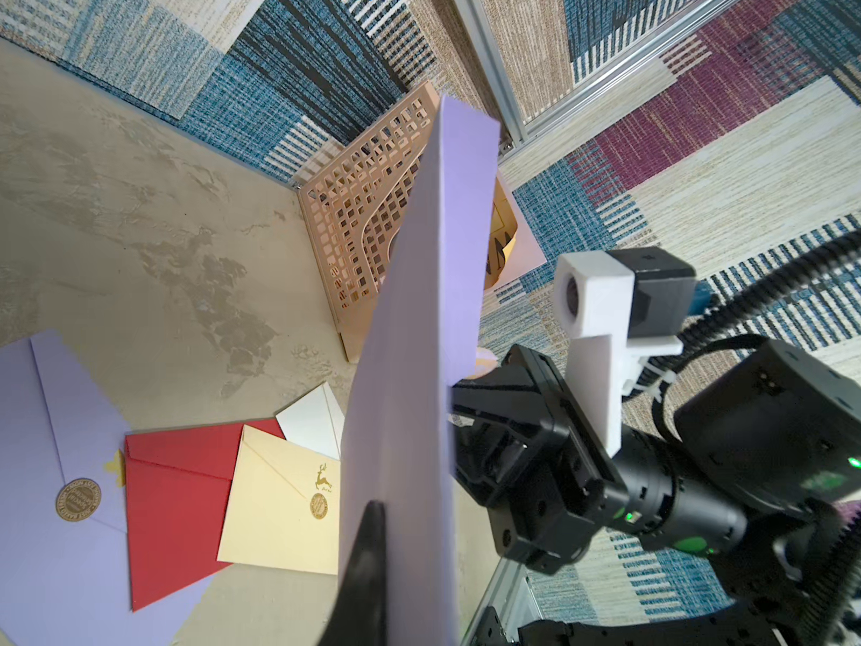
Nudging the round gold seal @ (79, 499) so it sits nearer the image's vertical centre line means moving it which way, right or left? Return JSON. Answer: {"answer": "right"}
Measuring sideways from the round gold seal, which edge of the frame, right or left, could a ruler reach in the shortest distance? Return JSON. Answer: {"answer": "left"}
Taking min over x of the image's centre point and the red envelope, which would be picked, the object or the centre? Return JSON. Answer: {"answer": "the object"}
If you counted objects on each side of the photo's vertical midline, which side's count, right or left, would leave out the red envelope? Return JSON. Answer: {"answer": "right"}
